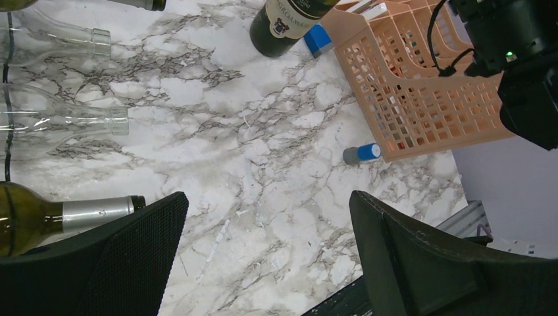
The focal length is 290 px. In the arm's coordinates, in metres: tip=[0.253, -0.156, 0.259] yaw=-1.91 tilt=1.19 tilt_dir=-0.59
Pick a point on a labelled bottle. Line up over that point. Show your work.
Labelled bottle: at (43, 121)
Spot straight below the gripper: (171, 218)
Error right in the picture ≈ -0.140 m
Error up in the picture ≈ 0.099 m
Picture right, in the arm's axes = (cos(yaw), sin(yaw)) = (cos(-1.91), sin(-1.91)) = (-0.333, -0.943)
Picture up, in the arm's axes = (-sin(yaw), cos(yaw)) = (0.943, -0.333)
Move = error right × picture right + error up × picture up = -0.140 × (-0.333, -0.943) + 0.099 × (0.943, -0.333) = (0.140, 0.099) m
New position = tip + move = (0.253, -0.156) + (0.140, 0.099) = (0.393, -0.057) m
Distance to move = √(0.140² + 0.099²) = 0.171 m
Lined up already (within 0.02 m)? 0.171 ≥ 0.02, so no
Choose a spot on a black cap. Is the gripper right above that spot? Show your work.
Black cap: at (138, 200)
Spot straight below the gripper: (171, 218)
Error right in the picture ≈ -0.045 m
Error up in the picture ≈ 0.015 m
Picture right, in the arm's axes = (cos(yaw), sin(yaw)) = (cos(-1.91), sin(-1.91)) = (-0.333, -0.943)
Picture up, in the arm's axes = (-sin(yaw), cos(yaw)) = (0.943, -0.333)
Move = error right × picture right + error up × picture up = -0.045 × (-0.333, -0.943) + 0.015 × (0.943, -0.333) = (0.029, 0.037) m
New position = tip + move = (0.253, -0.156) + (0.029, 0.037) = (0.282, -0.119) m
Distance to move = √(0.029² + 0.037²) = 0.047 m
Lined up (within 0.02 m)? 0.047 ≥ 0.02, so no
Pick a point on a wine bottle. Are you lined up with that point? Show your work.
Wine bottle: at (285, 19)
Spot straight below the gripper: (171, 218)
Error right in the picture ≈ 0.108 m
Error up in the picture ≈ 0.266 m
Picture right, in the arm's axes = (cos(yaw), sin(yaw)) = (cos(-1.91), sin(-1.91)) = (-0.333, -0.943)
Picture up, in the arm's axes = (-sin(yaw), cos(yaw)) = (0.943, -0.333)
Move = error right × picture right + error up × picture up = 0.108 × (-0.333, -0.943) + 0.266 × (0.943, -0.333) = (0.215, -0.190) m
New position = tip + move = (0.253, -0.156) + (0.215, -0.190) = (0.468, -0.346) m
Distance to move = √(0.215² + (-0.190)²) = 0.287 m
Lined up (within 0.02 m)? 0.287 ≥ 0.02, so no
